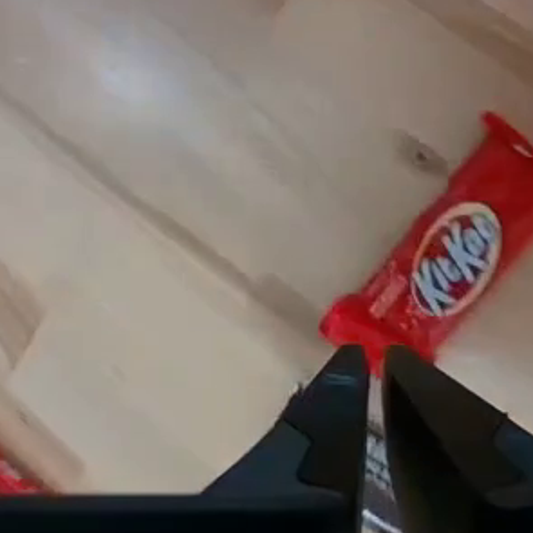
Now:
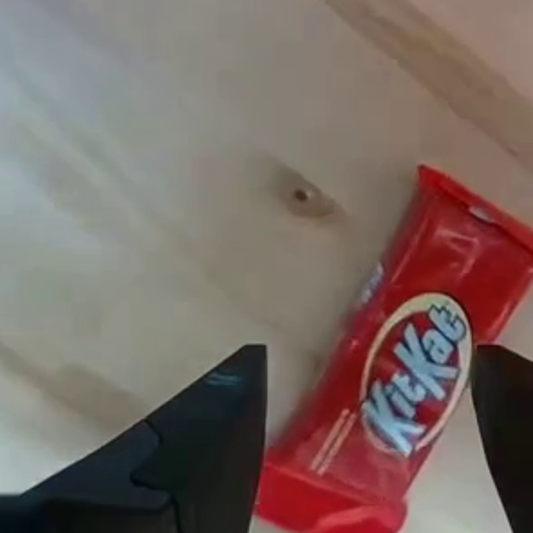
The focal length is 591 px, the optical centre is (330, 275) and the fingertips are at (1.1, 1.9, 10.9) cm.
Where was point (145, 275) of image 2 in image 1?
[311, 210]
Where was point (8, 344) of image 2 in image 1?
[229, 261]
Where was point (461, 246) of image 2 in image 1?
[503, 170]
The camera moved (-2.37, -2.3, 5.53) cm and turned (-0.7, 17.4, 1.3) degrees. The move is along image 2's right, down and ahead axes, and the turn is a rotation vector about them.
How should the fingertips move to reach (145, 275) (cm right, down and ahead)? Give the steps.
In image 1: (311, 210)
Lens distortion: small
Without the rotation = (311, 210) rotated by (0.7, -17.4, -1.3) degrees = (122, 201)
Parallax in y = 201 - 275 = -74 px
Pixels from centre = 201 - 275 = -74 px
Depth = (focal length · move down - pixels from centre · move ahead) / parallax = (591 · (-2.3) - (-74) · 5.53) / (-74) = (-1359.3 - (-409.22)) / (-74) = -950.08 / (-74) = 12.8 cm
Right of the camera = (x - centre x) · depth / focal length = (145 - 330) · 12.8 / 591 = -4.0 cm
Down from the camera = (y - centre y) · depth / focal length = (275 - 275) · 12.8 / 591 = 0.0 cm
Offset = (right, down, depth) - fingertips = (-4.0, 0.0, 12.8) - (1.1, 1.9, 10.9) = (-5.1, -1.9, 1.9) cm
If I closed now, would that point be between the fingertips? no
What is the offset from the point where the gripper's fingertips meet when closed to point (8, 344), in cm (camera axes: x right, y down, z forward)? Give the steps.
In image 1: (229, 261)
Lens distortion: small
Without the rotation = (229, 261) rotated by (0.7, -17.4, -1.3) degrees = (27, 257)
Parallax in y = 257 - 344 = -87 px
Pixels from centre = 257 - 275 = -18 px
Depth = (focal length · move down - pixels from centre · move ahead) / parallax = (591 · (-2.3) - (-18) · 5.53) / (-87) = (-1359.3 - (-99.54)) / (-87) = -1259.76 / (-87) = 14.5 cm
Right of the camera = (x - centre x) · depth / focal length = (8 - 330) · 14.5 / 591 = -7.9 cm
Down from the camera = (y - centre y) · depth / focal length = (344 - 275) · 14.5 / 591 = 1.7 cm
Offset = (right, down, depth) - fingertips = (-7.9, 1.7, 14.5) - (1.1, 1.9, 10.9) = (-9.0, -0.2, 3.6) cm
If I closed now, would that point be between the fingertips? no
